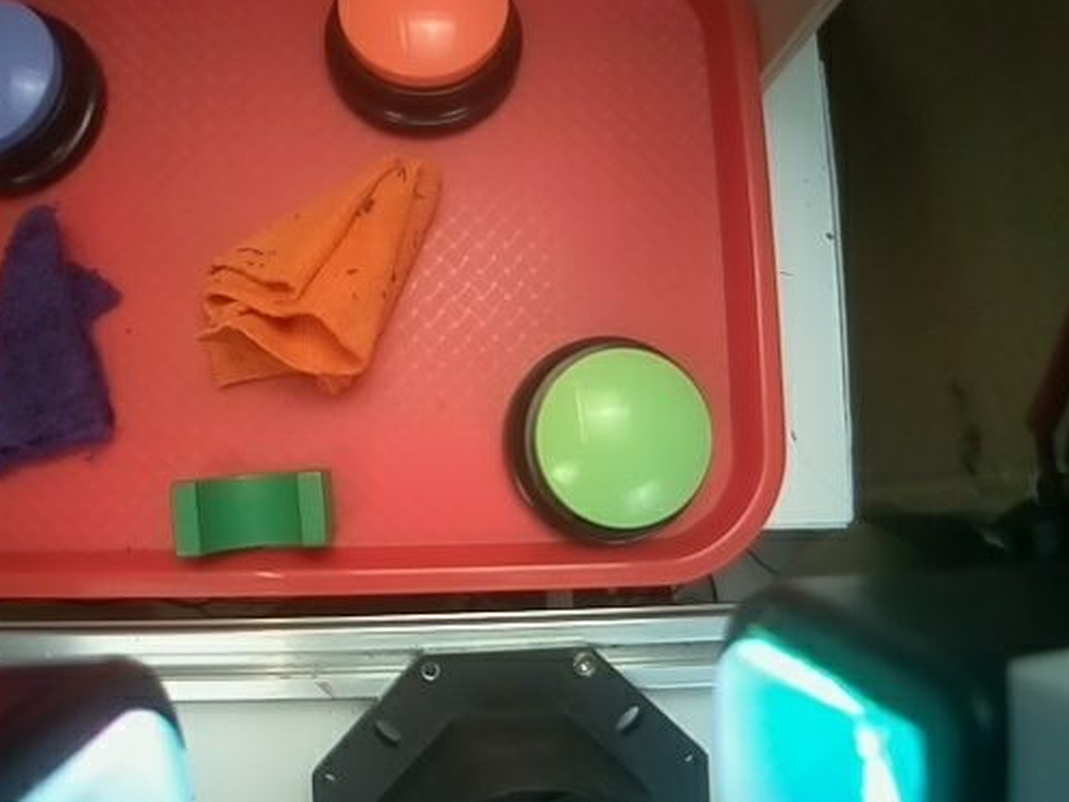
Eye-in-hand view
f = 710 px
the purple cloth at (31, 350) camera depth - 29.4 cm
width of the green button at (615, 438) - 7.2 cm
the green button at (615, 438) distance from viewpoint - 27.3 cm
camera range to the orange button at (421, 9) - 28.2 cm
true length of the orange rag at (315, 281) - 10.3 cm
